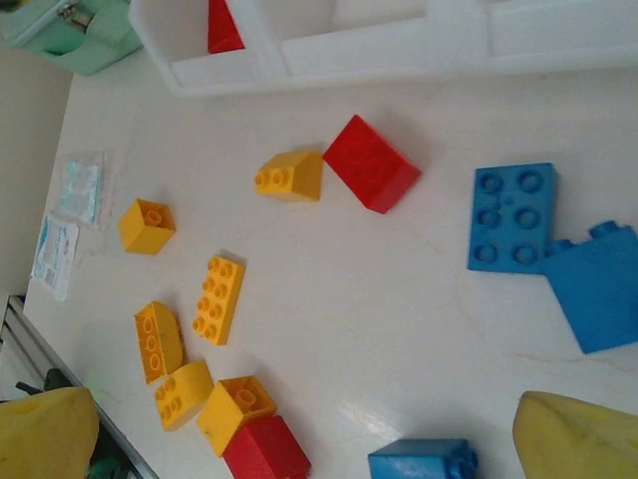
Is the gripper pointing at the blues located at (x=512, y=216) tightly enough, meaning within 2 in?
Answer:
no
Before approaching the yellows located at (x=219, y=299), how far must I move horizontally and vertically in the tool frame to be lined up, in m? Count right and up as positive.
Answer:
(-0.064, -0.098)
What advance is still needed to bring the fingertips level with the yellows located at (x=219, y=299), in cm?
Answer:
20.1
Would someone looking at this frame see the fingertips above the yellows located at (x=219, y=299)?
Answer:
no
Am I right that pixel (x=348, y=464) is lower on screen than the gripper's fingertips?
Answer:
yes
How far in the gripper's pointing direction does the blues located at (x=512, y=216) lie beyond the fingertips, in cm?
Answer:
10.2
